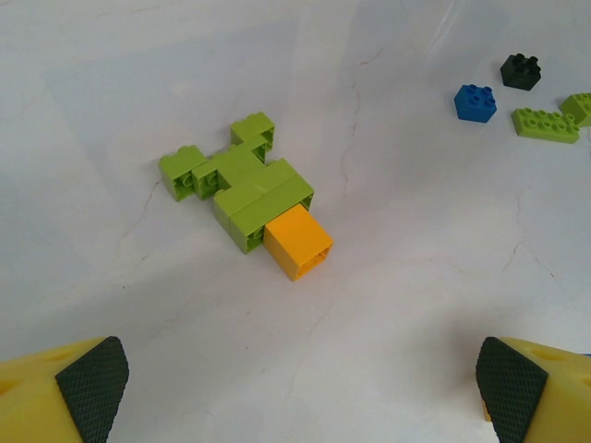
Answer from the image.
i wonder if the black brick at column 522, row 71 is wider than 3 centimetres
Return a boolean. -> True
From where this photo was taken, how far away is the black brick at column 522, row 71? Answer in cm. -> I'd estimate 39.8 centimetres.
What distance separates the small blue brick at column 476, row 101 from the camera? Answer in cm. -> Depth: 35.9 centimetres.
